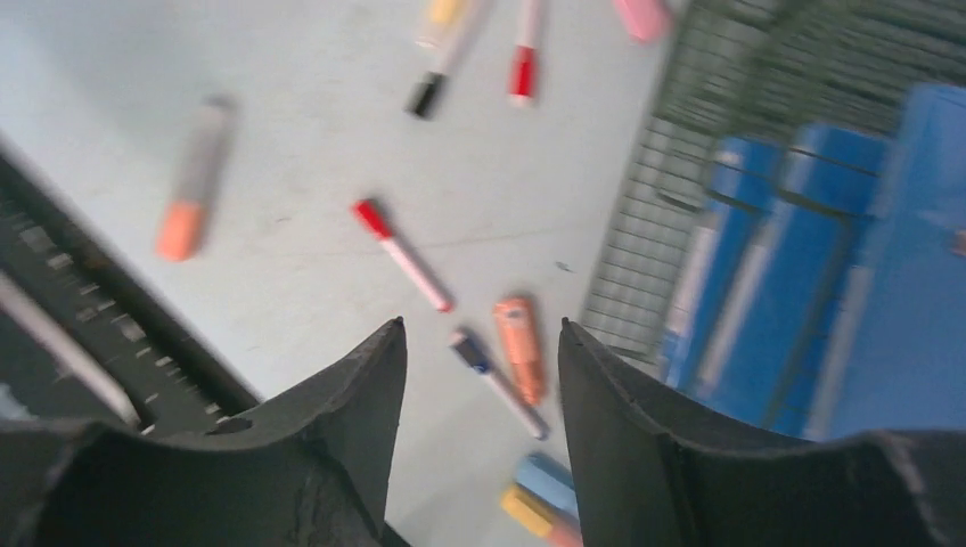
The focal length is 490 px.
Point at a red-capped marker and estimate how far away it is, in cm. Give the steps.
Pixel: (363, 207)
Edges: (358, 202), (446, 311)
Size in the image = sqrt((446 - 358)^2 + (311 - 202)^2) = 140 px
Actual size ≈ 10.4 cm
Distance = focal length * actual size / size in the image = 490 * 10.4 / 140 = 36.4 cm
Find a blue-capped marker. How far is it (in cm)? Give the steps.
Pixel: (464, 347)
Edges: (453, 333), (547, 434)
Size in the image = sqrt((547 - 453)^2 + (434 - 333)^2) = 138 px
Actual size ≈ 11.1 cm
Distance = focal length * actual size / size in the image = 490 * 11.1 / 138 = 39.4 cm
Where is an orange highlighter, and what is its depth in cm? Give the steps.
Pixel: (514, 310)
Edges: (509, 299), (539, 402)
Size in the image = sqrt((539 - 509)^2 + (402 - 299)^2) = 107 px
Actual size ≈ 8.4 cm
Distance = focal length * actual size / size in the image = 490 * 8.4 / 107 = 38.5 cm
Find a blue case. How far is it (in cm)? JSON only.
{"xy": [739, 196], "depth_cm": 25.0}
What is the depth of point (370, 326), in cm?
38.6
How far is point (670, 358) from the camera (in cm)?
27.5
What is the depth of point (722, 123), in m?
0.355
